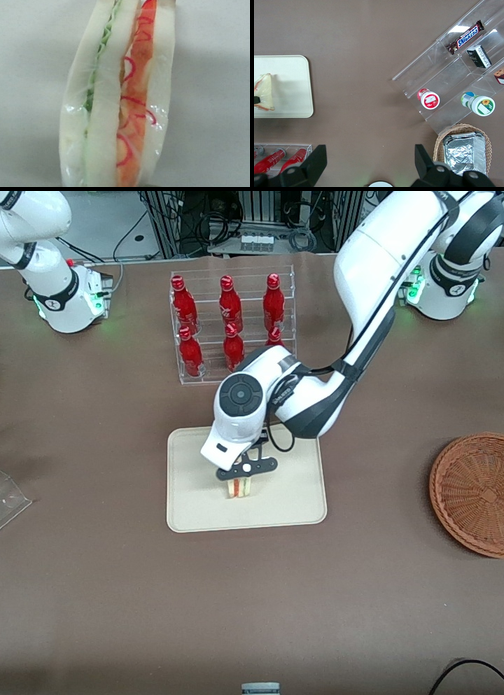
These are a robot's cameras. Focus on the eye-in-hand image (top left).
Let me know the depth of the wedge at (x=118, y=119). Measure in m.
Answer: 0.116
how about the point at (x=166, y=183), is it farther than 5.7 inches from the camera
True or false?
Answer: true
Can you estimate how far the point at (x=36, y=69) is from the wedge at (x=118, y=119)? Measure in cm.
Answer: 12.2
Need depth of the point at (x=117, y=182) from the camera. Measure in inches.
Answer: 4.2
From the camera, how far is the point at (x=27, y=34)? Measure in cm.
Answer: 20.8
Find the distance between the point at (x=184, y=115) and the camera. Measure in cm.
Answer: 23.3
